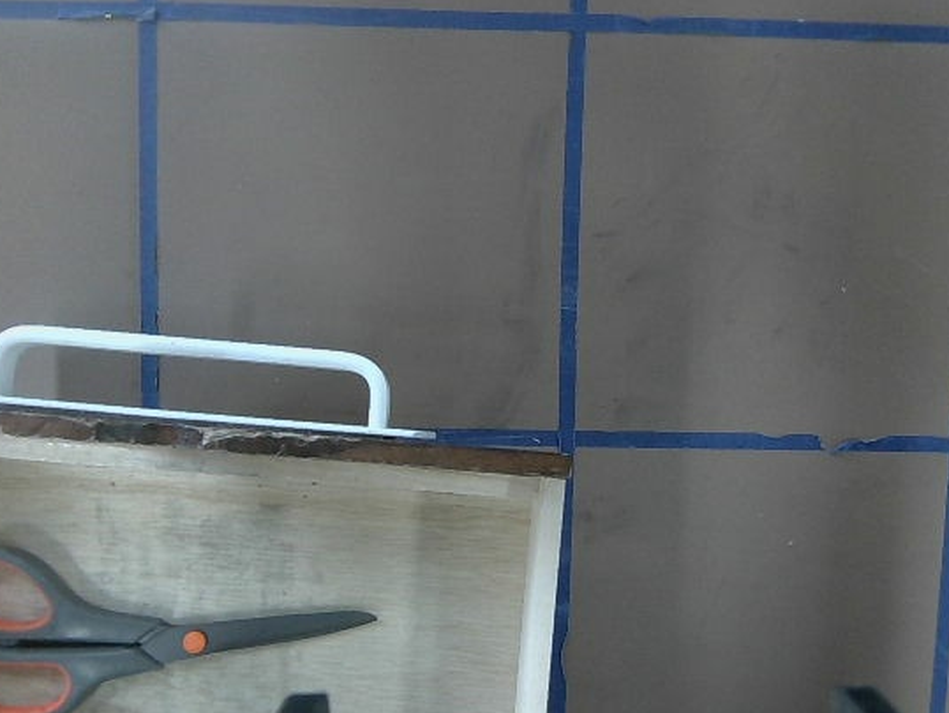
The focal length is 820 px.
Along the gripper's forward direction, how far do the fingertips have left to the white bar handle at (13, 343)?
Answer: 181 millimeters
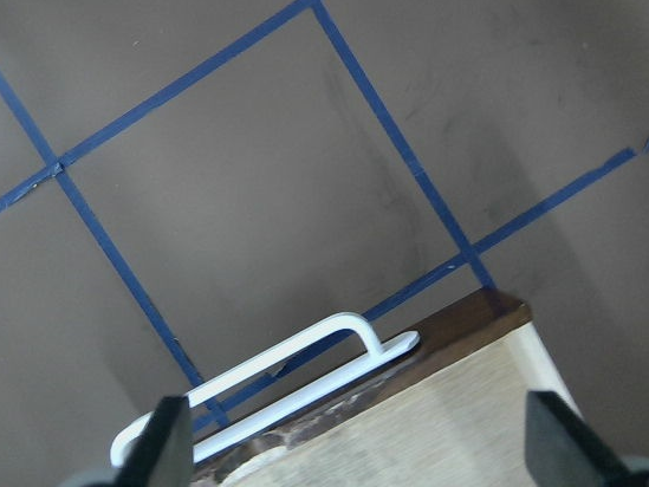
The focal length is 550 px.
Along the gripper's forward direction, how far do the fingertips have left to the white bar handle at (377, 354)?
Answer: 138 millimeters
